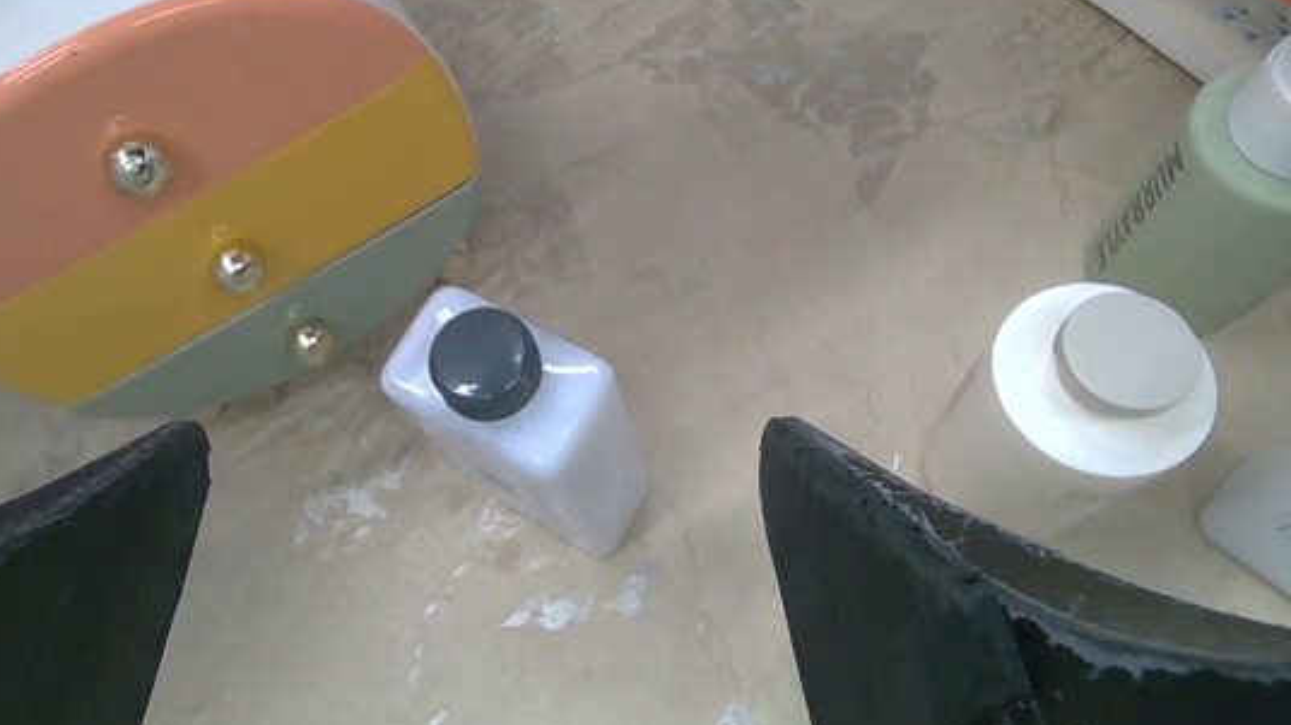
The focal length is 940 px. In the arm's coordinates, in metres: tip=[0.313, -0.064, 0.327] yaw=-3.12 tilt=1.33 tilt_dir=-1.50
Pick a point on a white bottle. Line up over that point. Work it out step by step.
White bottle: at (1089, 398)
Where the gripper would land: (647, 662)
Offset right in the picture: about 0.154 m
Offset up in the picture: about 0.057 m
Picture right, in the arm's axes = (cos(yaw), sin(yaw)) = (cos(-3.12), sin(-3.12)) = (-1.000, -0.022)
Picture up, in the arm's axes = (-sin(yaw), cos(yaw)) = (0.022, -1.000)
Move = offset right * picture right + offset up * picture up = 0.154 * (-1.000, -0.022) + 0.057 * (0.022, -1.000) = (-0.153, -0.060) m
Target = tip + move = (0.313, -0.064) + (-0.153, -0.060) = (0.160, -0.124) m
Length of the move = sqrt((-0.153)^2 + (-0.060)^2) = 0.164 m
Lined up to begin with (within 0.02 m)? 0.164 >= 0.02, so no
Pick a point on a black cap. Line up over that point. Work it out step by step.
Black cap: at (485, 360)
Where the gripper would land: (647, 662)
Offset right in the picture: about -0.031 m
Offset up in the picture: about 0.073 m
Picture right, in the arm's axes = (cos(yaw), sin(yaw)) = (cos(-3.12), sin(-3.12)) = (-1.000, -0.022)
Picture up, in the arm's axes = (-sin(yaw), cos(yaw)) = (0.022, -1.000)
Move = offset right * picture right + offset up * picture up = -0.031 * (-1.000, -0.022) + 0.073 * (0.022, -1.000) = (0.033, -0.072) m
Target = tip + move = (0.313, -0.064) + (0.033, -0.072) = (0.346, -0.136) m
Length of the move = sqrt(0.033^2 + (-0.072)^2) = 0.079 m
Lined up to begin with (within 0.02 m)? 0.079 >= 0.02, so no
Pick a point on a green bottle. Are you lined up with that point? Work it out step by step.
Green bottle: at (1198, 239)
Where the gripper would land: (647, 662)
Offset right in the picture: about 0.236 m
Offset up in the picture: about 0.142 m
Picture right, in the arm's axes = (cos(yaw), sin(yaw)) = (cos(-3.12), sin(-3.12)) = (-1.000, -0.022)
Picture up, in the arm's axes = (-sin(yaw), cos(yaw)) = (0.022, -1.000)
Move = offset right * picture right + offset up * picture up = 0.236 * (-1.000, -0.022) + 0.142 * (0.022, -1.000) = (-0.233, -0.147) m
Target = tip + move = (0.313, -0.064) + (-0.233, -0.147) = (0.080, -0.211) m
Length of the move = sqrt((-0.233)^2 + (-0.147)^2) = 0.275 m
Lined up (within 0.02 m)? 0.275 >= 0.02, so no
